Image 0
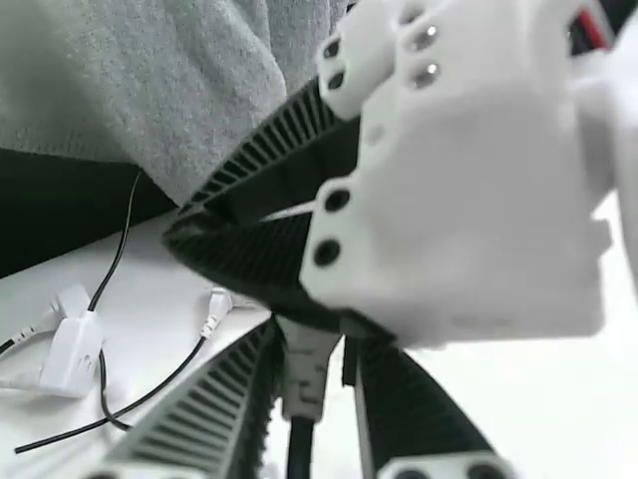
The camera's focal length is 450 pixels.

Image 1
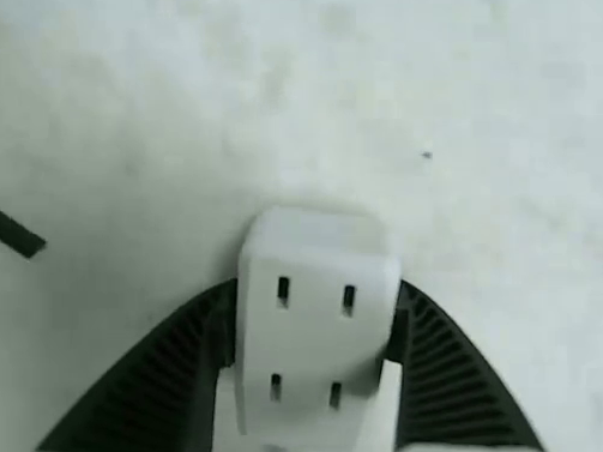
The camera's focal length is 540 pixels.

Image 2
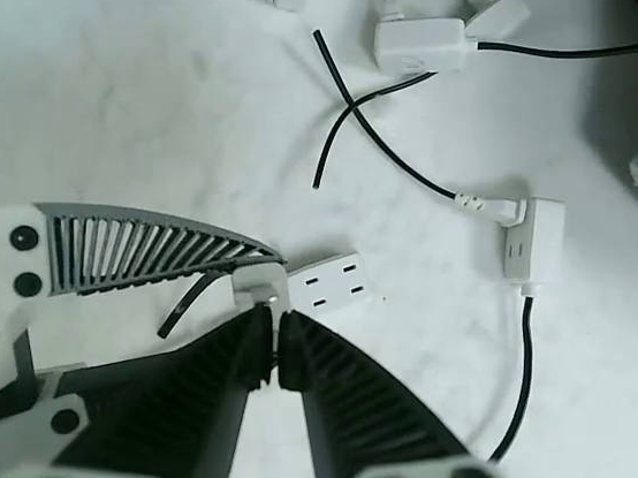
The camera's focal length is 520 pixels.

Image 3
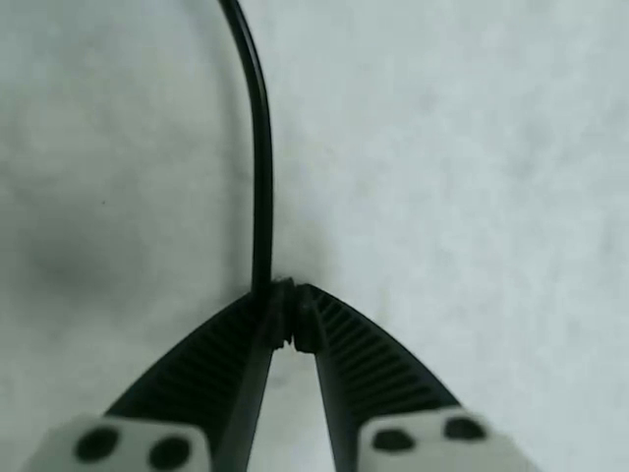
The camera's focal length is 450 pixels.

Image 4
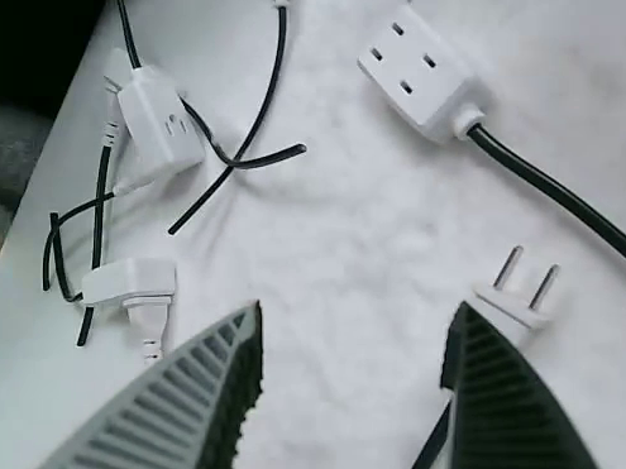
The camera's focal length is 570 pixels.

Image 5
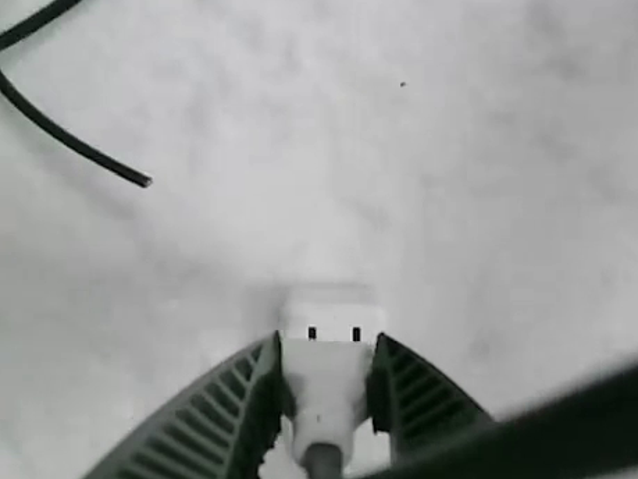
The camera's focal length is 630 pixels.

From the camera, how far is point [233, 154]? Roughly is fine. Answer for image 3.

Maybe 112 millimeters.

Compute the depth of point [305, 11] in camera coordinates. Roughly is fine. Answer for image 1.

I'd say 117 millimeters.

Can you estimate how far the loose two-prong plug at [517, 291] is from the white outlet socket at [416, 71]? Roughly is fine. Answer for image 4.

Just about 83 millimeters.

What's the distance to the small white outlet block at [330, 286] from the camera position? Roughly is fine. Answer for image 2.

I'd estimate 292 millimeters.

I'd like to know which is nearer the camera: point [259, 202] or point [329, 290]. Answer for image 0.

Point [329, 290] is nearer the lens.

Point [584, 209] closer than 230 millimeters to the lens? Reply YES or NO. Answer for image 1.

YES.

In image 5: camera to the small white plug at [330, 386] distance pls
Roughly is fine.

Close to 121 millimeters.

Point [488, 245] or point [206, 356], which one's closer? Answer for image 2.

Pretty sure it's point [206, 356].

